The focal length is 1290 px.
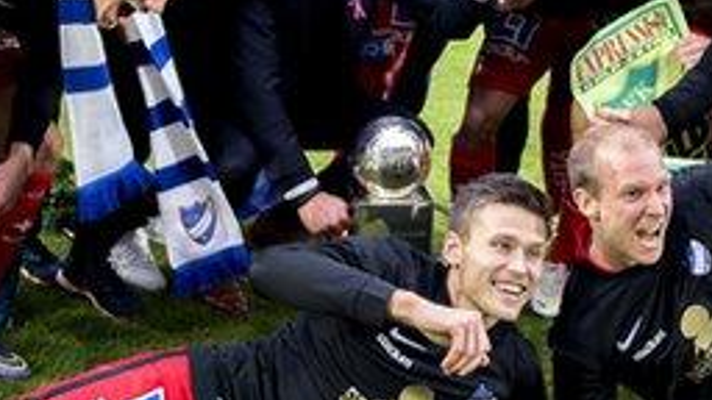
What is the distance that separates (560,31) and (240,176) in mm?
1271

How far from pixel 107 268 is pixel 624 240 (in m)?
2.03

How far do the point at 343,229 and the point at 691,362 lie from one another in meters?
1.12

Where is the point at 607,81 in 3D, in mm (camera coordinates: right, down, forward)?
(831, -390, 4217)

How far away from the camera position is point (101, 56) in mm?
3699

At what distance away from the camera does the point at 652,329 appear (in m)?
3.15

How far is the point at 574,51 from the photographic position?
4639 millimetres

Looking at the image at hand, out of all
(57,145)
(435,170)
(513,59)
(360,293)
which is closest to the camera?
(360,293)

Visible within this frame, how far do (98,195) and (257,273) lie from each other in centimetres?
89

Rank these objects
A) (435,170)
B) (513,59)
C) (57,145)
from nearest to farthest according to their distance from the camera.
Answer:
(57,145), (513,59), (435,170)

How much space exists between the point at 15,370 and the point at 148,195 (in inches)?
30.4

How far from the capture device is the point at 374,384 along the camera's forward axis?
3047 mm

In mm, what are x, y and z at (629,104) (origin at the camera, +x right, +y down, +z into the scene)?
(896, -314, 4175)

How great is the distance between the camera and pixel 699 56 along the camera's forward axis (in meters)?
4.04

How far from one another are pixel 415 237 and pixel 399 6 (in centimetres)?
89

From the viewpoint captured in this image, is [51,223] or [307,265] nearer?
[307,265]

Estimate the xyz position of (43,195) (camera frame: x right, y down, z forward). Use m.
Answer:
(-0.91, -0.01, 3.84)

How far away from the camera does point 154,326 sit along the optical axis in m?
4.35

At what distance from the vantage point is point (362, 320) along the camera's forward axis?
2918 millimetres

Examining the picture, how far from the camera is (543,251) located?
9.72 ft

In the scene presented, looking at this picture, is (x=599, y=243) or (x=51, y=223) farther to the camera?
(x=51, y=223)

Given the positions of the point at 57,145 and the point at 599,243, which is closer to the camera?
the point at 599,243

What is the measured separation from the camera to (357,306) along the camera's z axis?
9.56ft
